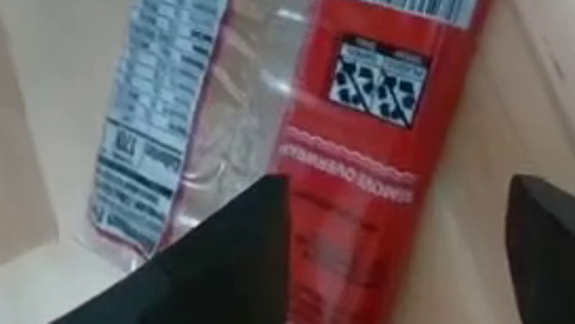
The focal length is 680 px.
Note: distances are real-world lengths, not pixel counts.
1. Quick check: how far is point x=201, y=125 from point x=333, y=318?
2.5 inches
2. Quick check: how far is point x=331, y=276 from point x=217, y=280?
3.9 inches
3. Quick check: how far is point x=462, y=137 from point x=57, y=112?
5.4 inches
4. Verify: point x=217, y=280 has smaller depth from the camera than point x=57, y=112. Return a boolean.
true
